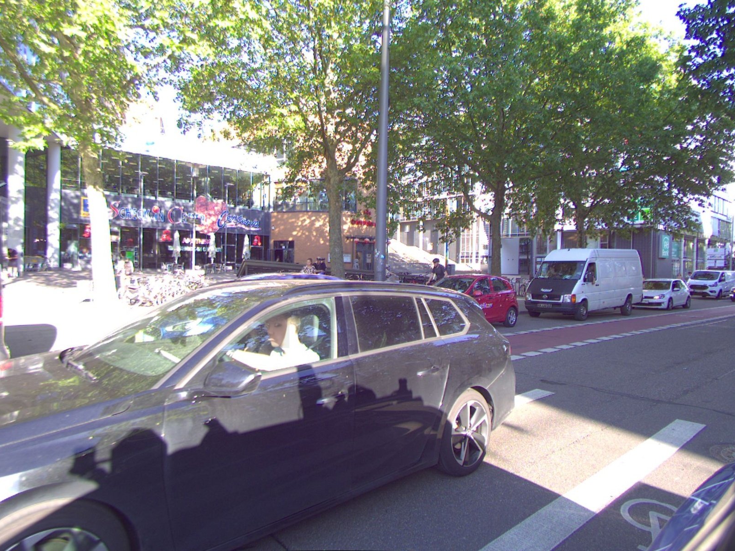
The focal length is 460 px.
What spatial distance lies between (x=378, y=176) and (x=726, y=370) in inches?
404

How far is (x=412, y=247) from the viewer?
3123 inches

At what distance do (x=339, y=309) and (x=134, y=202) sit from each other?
40011 millimetres

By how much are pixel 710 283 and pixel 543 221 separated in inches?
465

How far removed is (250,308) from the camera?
8.22 feet

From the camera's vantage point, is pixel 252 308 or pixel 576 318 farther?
pixel 576 318

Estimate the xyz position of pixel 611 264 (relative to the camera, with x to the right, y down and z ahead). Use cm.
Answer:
(887, -40, 1734)

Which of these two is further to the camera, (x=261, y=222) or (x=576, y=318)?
(x=261, y=222)

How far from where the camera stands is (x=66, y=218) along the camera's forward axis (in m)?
34.1

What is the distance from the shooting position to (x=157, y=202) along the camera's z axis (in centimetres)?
3852

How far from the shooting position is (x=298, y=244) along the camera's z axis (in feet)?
148

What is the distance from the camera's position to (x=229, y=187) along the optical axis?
163ft

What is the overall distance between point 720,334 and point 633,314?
576cm

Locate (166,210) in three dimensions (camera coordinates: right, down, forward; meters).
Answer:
(-17.74, -5.50, 39.07)

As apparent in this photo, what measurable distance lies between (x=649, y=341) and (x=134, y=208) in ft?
124

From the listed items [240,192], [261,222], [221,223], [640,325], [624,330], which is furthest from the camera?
[240,192]

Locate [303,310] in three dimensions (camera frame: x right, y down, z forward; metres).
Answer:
(-0.41, 0.21, 2.87)

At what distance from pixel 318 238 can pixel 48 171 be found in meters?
22.9

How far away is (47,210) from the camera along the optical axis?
32.4 metres

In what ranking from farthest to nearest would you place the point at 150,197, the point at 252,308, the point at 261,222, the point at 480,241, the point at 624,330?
the point at 480,241
the point at 261,222
the point at 150,197
the point at 624,330
the point at 252,308

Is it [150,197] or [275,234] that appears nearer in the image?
[150,197]

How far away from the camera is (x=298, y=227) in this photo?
44924 mm

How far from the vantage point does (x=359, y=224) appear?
45.6 m
